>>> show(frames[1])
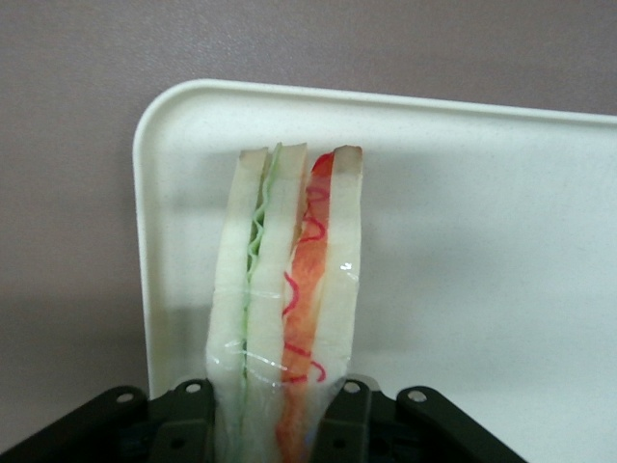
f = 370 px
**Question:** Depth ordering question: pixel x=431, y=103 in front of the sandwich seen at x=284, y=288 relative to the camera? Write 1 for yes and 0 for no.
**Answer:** 0

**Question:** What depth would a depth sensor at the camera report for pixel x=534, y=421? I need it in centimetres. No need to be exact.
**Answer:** around 24 cm

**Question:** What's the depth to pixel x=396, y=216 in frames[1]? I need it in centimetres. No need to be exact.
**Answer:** around 19 cm

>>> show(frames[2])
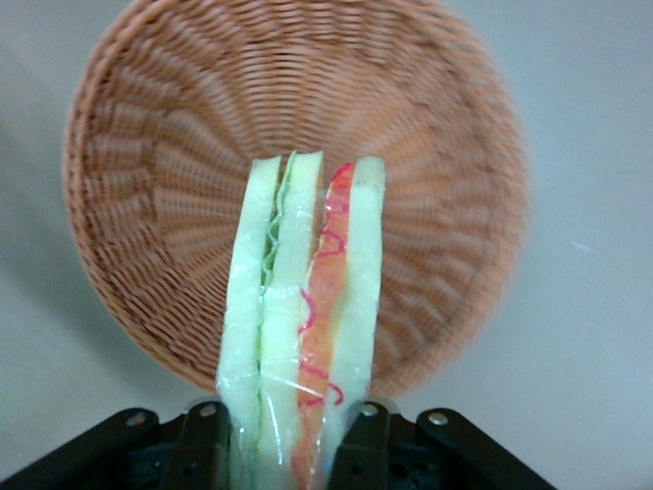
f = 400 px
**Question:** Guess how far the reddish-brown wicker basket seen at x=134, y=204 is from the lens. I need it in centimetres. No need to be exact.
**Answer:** around 29 cm

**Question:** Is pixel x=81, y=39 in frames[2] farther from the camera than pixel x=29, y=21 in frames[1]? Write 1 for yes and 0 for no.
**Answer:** 1

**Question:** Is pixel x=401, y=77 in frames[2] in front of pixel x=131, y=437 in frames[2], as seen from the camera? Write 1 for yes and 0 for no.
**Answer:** 0

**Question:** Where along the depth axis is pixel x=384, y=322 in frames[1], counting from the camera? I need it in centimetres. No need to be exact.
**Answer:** around 21 cm

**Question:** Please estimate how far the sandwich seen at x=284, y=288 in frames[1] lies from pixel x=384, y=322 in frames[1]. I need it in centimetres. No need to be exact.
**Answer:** around 10 cm

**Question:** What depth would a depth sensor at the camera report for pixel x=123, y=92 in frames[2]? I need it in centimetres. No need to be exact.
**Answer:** around 25 cm

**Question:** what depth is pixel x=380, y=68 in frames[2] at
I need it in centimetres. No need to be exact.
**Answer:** around 26 cm

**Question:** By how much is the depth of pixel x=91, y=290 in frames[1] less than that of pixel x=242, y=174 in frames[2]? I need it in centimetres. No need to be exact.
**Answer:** 9 cm

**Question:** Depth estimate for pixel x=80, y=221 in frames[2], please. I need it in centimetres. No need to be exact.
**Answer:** around 26 cm

